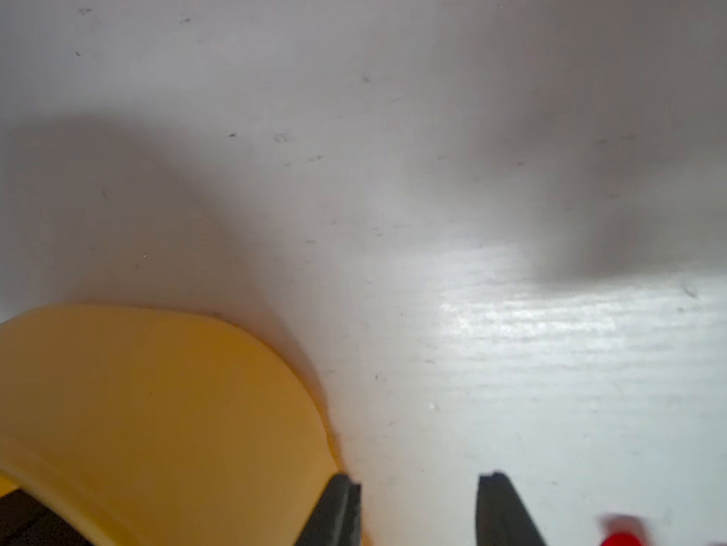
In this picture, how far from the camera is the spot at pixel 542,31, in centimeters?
8.4 cm from the camera.
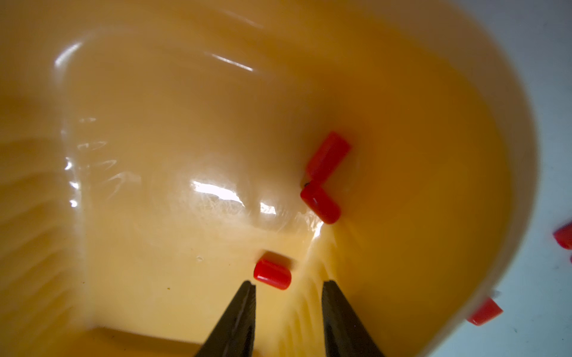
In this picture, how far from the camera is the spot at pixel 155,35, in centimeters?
7.6 cm from the camera.
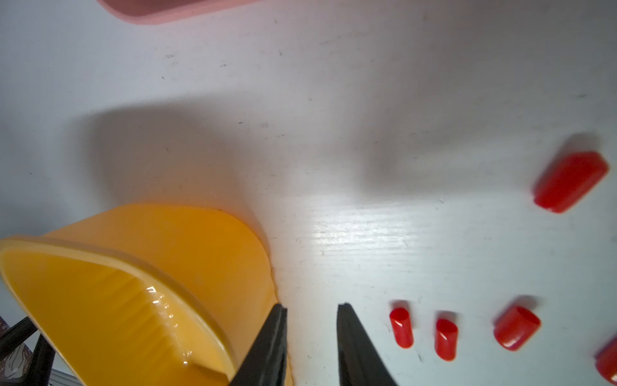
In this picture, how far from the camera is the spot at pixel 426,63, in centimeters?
8.8 cm from the camera.
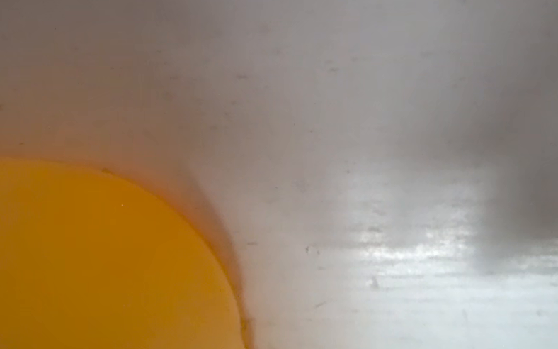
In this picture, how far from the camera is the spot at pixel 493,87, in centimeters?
8.6 cm from the camera.
